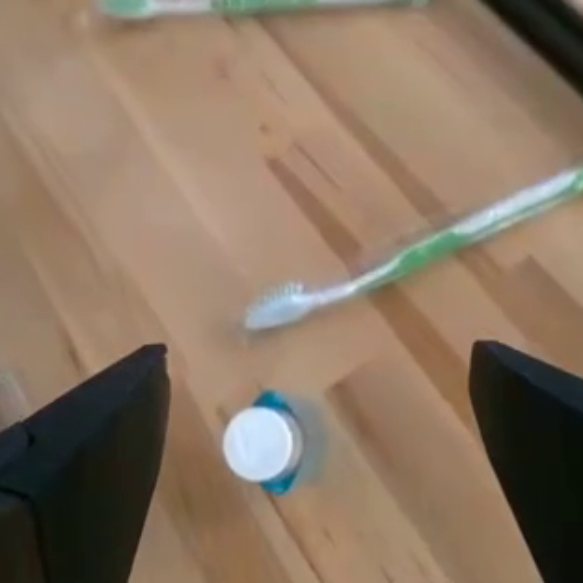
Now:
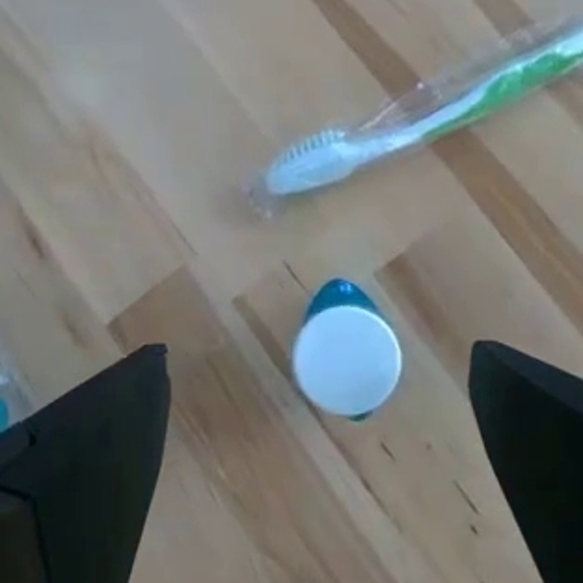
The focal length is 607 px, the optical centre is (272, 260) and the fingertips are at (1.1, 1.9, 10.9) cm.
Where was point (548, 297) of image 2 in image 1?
[455, 415]
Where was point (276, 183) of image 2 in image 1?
[251, 321]
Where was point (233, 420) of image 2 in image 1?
[210, 504]
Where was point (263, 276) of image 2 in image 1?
[239, 390]
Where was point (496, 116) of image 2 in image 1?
[415, 275]
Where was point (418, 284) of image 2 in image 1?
[355, 401]
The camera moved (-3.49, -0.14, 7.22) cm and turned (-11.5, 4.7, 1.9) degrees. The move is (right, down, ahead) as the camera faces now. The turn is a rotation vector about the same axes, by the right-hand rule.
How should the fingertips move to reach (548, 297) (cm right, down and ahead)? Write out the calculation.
Match in image 1: (455, 415)
Lens distortion: small
Corrected for the turn = (455, 415) rotated by (11.5, -4.7, -1.9) degrees = (400, 283)
Shift in x = 400 - 548 = -148 px
Pixels from centre = 400 - 272 = 128 px
Depth = (focal length · move right - pixels from centre · move ahead) / shift = (607 · (-3.49) - 128 · 7.22) / (-148) = (-2118.43 - 924.16) / (-148) = -3042.59 / (-148) = 20.6 cm
Right of the camera = (x - centre x) · depth / focal length = (548 - 272) · 20.6 / 607 = 9.4 cm
Down from the camera = (y - centre y) · depth / focal length = (297 - 260) · 20.6 / 607 = 1.3 cm
Offset = (right, down, depth) - fingertips = (9.4, 1.3, 20.6) - (1.1, 1.9, 10.9) = (8.3, -0.6, 9.7) cm
Would the fingertips close on that exact spot? no
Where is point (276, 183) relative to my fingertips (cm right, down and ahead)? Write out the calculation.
Match in image 1: (251, 321)
Lens distortion: small
Corrected for the turn = (251, 321) rotated by (11.5, -4.7, -1.9) degrees = (201, 200)
Shift in x = 201 - 276 = -75 px
Pixels from centre = 201 - 272 = -71 px
Depth = (focal length · move right - pixels from centre · move ahead) / shift = (607 · (-3.49) - (-71) · 7.22) / (-75) = (-2118.43 - (-512.62)) / (-75) = -1605.81 / (-75) = 21.4 cm
Right of the camera = (x - centre x) · depth / focal length = (276 - 272) · 21.4 / 607 = 0.1 cm
Down from the camera = (y - centre y) · depth / focal length = (183 - 260) · 21.4 / 607 = -2.7 cm
Offset = (right, down, depth) - fingertips = (0.1, -2.7, 21.4) - (1.1, 1.9, 10.9) = (-1.0, -4.6, 10.5) cm
Would the fingertips close on that exact spot? no
